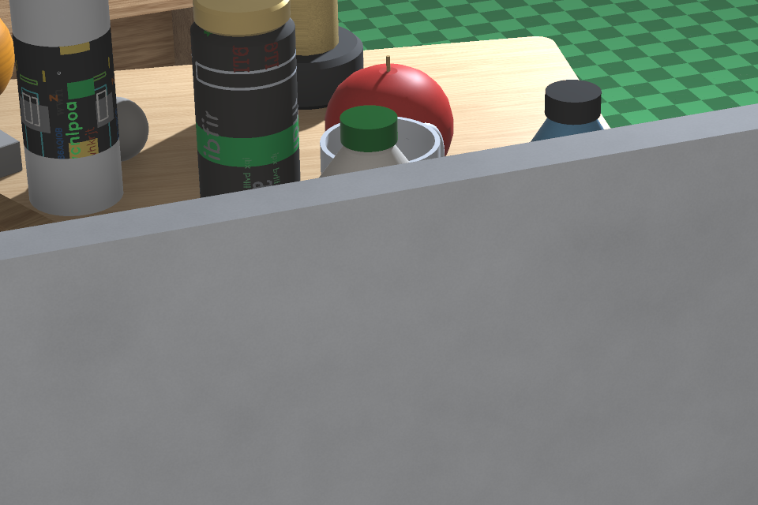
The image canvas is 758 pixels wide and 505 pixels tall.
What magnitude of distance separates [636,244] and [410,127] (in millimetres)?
494

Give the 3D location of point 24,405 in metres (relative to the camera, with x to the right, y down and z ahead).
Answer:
(-0.121, 0.052, 0.740)

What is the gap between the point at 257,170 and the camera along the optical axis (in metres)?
1.29

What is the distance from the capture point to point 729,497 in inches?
34.28

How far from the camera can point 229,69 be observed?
125.9 cm

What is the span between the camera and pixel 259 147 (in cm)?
128.3

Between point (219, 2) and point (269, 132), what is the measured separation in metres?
0.08

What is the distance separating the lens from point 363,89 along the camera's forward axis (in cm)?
135.1

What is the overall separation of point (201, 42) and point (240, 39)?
0.079 feet

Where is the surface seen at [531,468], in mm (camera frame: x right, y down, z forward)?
(59, 83, 829)

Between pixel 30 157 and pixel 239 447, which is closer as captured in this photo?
pixel 239 447

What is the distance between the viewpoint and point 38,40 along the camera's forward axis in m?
1.30

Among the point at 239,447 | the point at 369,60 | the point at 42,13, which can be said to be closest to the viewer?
the point at 239,447

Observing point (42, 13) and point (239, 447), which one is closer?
point (239, 447)

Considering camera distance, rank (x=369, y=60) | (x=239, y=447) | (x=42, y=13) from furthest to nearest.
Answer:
(x=369, y=60), (x=42, y=13), (x=239, y=447)

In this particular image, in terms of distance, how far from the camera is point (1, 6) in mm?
2466

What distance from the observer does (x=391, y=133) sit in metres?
1.12

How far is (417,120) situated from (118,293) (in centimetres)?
62.9

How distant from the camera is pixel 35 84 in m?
1.32

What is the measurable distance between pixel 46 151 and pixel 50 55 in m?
0.07

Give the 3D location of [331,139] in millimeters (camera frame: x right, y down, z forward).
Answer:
(-28, -67, 1271)

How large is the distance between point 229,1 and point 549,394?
511 millimetres

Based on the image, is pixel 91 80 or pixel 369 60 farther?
pixel 369 60
